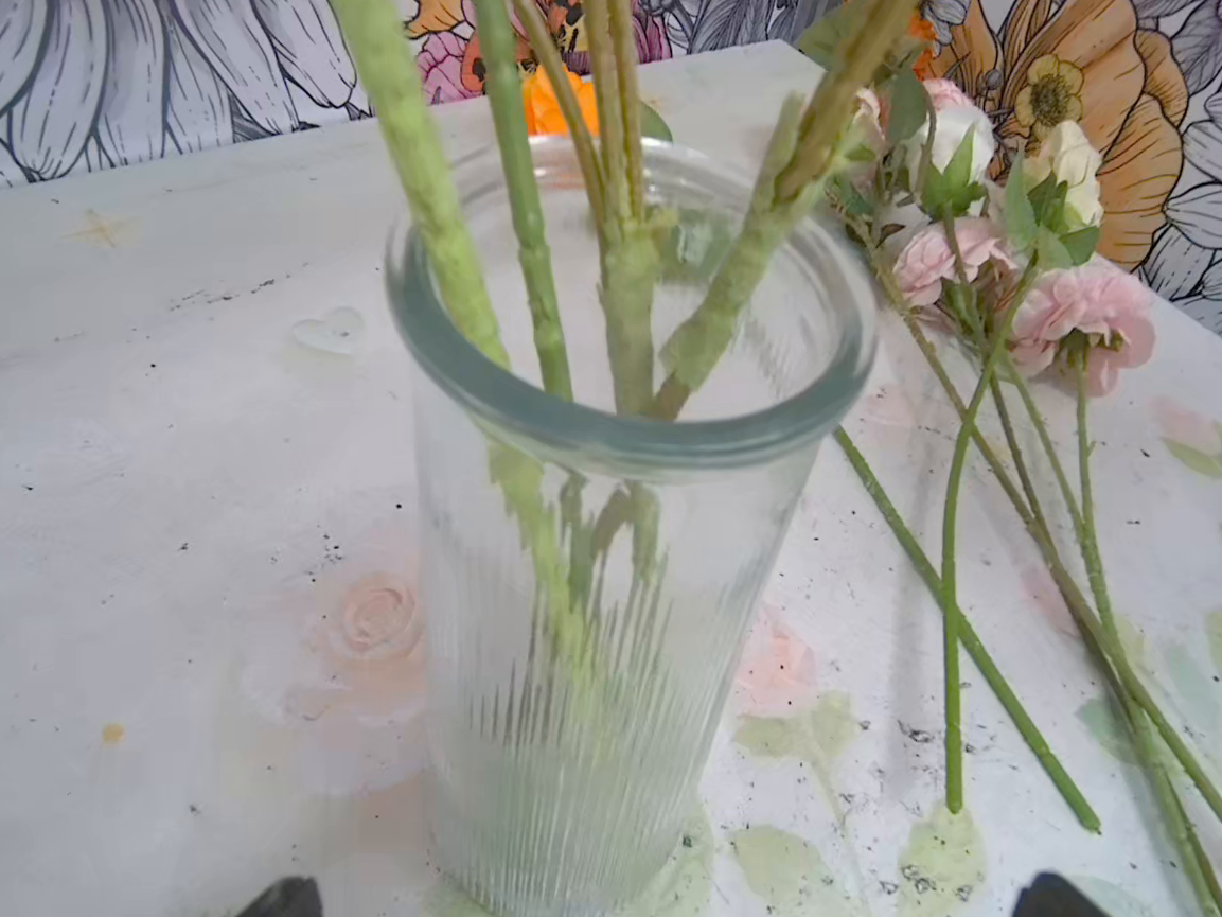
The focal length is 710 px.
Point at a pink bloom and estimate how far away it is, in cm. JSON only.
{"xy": [1096, 302], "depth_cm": 40.1}
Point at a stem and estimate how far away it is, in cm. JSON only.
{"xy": [913, 549], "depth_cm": 34.0}
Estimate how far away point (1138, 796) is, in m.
0.290
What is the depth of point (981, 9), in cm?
61.7
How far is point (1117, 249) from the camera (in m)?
0.612
